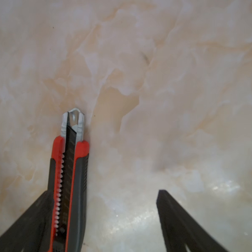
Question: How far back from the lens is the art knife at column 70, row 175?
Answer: 113 mm.

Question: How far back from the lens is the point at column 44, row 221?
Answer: 80 mm.

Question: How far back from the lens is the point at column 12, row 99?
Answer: 113 mm.

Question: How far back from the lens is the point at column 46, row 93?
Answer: 110 mm.

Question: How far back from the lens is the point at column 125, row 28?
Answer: 97 mm.

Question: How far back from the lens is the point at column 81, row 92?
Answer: 108 mm.

